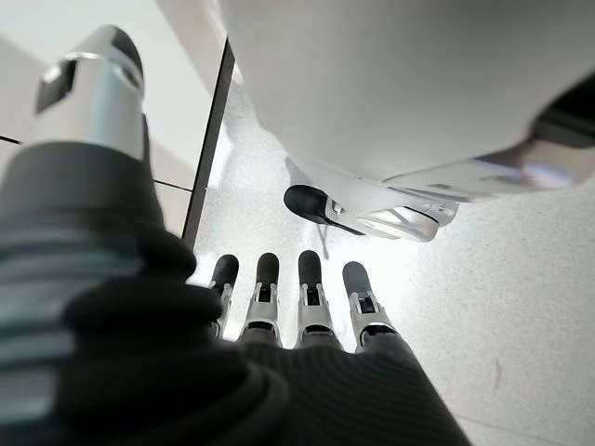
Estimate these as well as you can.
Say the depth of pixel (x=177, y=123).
That's 0.472m.

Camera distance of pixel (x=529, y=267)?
Approximately 0.470m.

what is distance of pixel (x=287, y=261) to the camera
Estimated at 0.579m.

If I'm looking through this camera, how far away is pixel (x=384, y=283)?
0.526m.

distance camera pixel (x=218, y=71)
Its depth is about 0.549m.

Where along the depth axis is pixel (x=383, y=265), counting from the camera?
0.527m, roughly.

